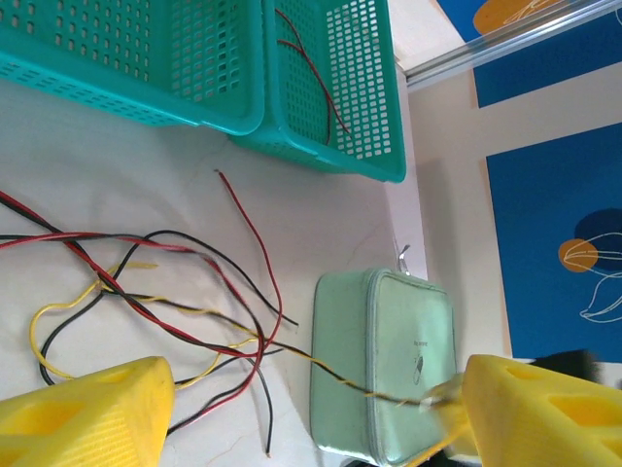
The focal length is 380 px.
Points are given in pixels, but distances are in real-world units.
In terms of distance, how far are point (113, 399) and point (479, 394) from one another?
0.254 feet

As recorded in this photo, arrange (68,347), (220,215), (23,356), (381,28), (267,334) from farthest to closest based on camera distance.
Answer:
(381,28) > (267,334) > (220,215) > (68,347) > (23,356)

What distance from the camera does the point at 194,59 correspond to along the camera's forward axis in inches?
13.75

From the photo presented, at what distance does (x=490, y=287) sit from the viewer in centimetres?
78.4

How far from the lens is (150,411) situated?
0.084 meters

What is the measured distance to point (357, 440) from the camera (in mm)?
416

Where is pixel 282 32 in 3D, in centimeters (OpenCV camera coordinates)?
(-4.0, -27.4, 52.0)

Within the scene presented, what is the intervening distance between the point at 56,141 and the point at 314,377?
0.360 metres

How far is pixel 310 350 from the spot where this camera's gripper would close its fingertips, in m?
0.399

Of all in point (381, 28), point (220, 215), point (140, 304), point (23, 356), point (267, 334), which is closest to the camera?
point (23, 356)

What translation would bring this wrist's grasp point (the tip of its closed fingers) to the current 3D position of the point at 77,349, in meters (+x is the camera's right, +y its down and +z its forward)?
(-0.174, 0.051, 0.185)

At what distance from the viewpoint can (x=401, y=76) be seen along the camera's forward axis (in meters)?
0.842

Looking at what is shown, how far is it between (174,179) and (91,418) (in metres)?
0.322

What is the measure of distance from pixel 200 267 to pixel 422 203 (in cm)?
64.7

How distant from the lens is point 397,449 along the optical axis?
16.98 inches

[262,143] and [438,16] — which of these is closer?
[262,143]

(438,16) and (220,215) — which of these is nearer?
(220,215)

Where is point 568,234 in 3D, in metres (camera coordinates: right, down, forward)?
(0.480, 0.004, 0.709)

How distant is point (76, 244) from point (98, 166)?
0.067m

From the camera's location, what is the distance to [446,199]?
859 mm

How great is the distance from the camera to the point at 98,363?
288 millimetres

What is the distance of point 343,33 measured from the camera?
22.95 inches

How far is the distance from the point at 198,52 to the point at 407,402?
456mm

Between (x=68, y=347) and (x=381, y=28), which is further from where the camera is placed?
(x=381, y=28)

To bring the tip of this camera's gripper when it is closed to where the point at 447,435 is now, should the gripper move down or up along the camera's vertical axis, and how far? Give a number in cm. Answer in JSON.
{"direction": "down", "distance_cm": 8.1}

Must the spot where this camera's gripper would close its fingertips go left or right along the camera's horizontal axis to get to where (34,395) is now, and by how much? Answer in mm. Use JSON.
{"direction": "left", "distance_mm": 55}

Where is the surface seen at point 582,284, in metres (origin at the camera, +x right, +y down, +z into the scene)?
(0.493, 0.094, 0.688)
